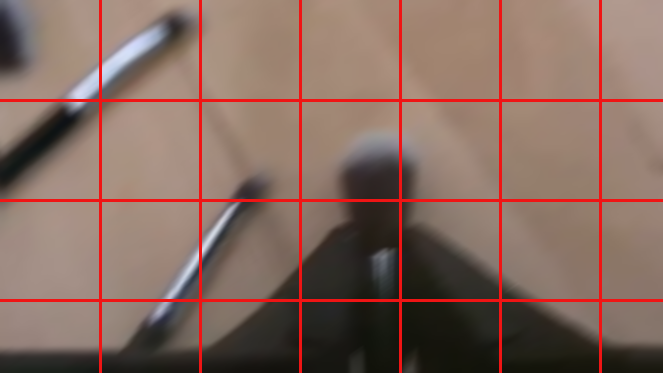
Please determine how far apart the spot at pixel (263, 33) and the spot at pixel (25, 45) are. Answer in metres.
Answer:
0.057 metres.
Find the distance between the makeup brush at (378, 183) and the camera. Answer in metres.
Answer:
0.100 metres.
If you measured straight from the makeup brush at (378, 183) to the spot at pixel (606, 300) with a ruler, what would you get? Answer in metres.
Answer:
0.048 metres.
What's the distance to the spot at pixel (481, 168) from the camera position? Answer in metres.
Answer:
0.103 metres.
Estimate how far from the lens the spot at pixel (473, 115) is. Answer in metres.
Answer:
0.105 metres.
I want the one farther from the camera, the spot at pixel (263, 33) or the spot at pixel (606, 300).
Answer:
The spot at pixel (263, 33).
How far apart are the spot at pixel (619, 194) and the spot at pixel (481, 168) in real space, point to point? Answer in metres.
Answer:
0.027 metres.
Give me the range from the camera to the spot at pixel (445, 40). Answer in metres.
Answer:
0.110 metres.
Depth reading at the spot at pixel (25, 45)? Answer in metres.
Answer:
0.116 metres.
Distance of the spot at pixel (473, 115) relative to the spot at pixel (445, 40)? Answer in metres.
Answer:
0.019 metres.
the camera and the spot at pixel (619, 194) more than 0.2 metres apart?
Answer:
No.
